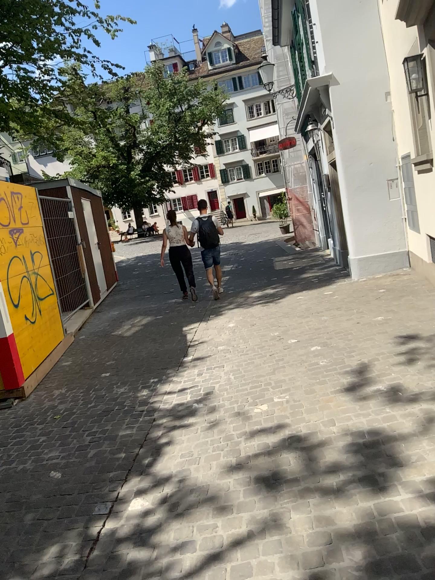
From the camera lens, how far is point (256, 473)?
8.50 feet

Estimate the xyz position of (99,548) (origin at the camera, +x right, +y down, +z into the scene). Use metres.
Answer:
(-0.56, 1.23, 2.29)

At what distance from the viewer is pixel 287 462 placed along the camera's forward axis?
262cm

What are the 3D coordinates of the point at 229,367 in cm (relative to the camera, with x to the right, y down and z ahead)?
(10, 73, 450)

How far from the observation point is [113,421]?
12.3ft

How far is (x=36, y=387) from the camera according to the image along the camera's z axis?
485 centimetres

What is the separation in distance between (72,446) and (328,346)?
228 centimetres

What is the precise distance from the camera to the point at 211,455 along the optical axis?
291 cm

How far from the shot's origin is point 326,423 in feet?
9.63

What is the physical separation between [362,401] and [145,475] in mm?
1431

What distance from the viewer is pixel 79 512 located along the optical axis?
103 inches

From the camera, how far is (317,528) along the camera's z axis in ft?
6.76

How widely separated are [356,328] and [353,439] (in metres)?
2.06

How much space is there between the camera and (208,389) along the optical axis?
4.05 m

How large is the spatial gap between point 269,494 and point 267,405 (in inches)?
42.3

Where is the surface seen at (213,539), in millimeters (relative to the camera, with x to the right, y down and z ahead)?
(-24, 1116, 2154)

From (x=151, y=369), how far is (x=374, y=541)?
10.7ft
